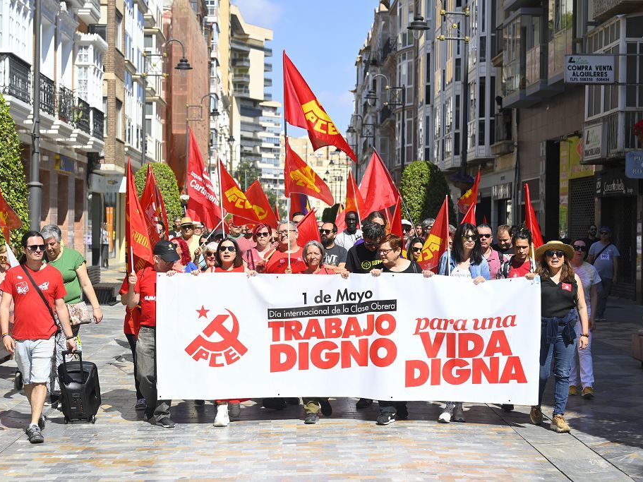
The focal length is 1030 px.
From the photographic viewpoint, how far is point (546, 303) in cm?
904

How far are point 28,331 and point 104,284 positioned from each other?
49.2ft

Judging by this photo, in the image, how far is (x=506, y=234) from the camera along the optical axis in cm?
1199

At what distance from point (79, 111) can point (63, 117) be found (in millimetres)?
1811

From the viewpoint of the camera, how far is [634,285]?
24.5 meters

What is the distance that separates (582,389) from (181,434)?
170 inches

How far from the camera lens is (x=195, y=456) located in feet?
25.3

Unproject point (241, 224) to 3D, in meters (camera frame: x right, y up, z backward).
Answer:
(-1.18, 0.25, -15.30)

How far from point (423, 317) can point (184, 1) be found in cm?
6052

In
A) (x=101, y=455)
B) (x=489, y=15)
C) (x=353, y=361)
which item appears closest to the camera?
(x=101, y=455)

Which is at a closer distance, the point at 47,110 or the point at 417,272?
the point at 417,272

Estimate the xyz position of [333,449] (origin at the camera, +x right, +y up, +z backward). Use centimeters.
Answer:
(9, -160, -791)

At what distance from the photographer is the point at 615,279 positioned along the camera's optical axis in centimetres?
1807

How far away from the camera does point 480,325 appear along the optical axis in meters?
9.18

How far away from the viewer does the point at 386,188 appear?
49.0 feet

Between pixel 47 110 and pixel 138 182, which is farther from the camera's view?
pixel 138 182

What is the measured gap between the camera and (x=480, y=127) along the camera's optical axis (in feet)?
133

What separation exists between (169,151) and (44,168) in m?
34.6

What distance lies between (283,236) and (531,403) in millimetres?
3084

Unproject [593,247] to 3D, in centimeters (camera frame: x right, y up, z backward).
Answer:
(499, -12, -1887)

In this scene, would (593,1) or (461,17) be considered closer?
(593,1)

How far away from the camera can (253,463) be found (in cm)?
743

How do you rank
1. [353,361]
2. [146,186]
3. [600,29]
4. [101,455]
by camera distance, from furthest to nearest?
[600,29] → [146,186] → [353,361] → [101,455]
